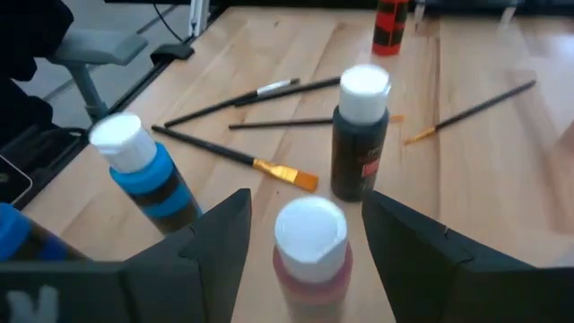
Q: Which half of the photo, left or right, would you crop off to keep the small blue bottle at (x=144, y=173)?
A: right
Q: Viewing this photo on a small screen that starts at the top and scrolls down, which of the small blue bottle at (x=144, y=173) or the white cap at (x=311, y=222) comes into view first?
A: the small blue bottle
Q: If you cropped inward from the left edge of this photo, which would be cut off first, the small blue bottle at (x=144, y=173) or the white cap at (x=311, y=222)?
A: the small blue bottle
